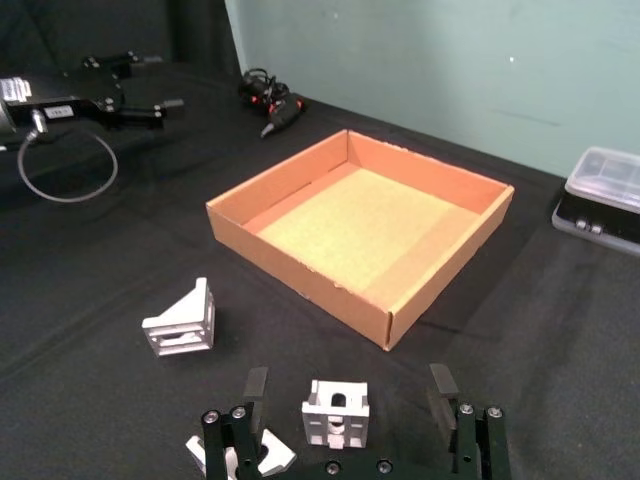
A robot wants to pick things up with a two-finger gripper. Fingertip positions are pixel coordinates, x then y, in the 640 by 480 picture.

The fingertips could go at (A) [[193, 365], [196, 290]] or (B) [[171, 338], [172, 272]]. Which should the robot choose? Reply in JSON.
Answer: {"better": "A", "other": "finger_hits_object"}

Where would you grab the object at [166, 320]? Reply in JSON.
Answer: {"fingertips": [[135, 345], [232, 306]]}

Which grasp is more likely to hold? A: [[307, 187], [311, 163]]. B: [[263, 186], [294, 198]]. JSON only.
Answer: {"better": "B", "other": "slips"}

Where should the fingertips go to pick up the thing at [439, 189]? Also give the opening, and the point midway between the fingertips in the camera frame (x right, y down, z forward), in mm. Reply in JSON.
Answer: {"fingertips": [[458, 229], [519, 234]], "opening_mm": 54, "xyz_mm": [154, -8, 357]}

